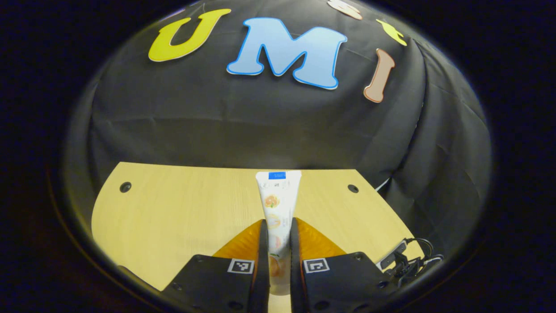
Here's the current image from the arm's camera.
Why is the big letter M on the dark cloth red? It isn't red; it's light blue.
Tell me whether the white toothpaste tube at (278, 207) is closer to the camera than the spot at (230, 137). yes
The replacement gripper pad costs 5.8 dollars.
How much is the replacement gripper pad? The replacement gripper pad costs 5.8 dollars.
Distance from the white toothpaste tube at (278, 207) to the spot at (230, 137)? around 44.5 centimeters
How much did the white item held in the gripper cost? Can't tell from the photo.
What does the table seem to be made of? Light wood or wood laminate.
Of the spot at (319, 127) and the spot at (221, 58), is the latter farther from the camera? no
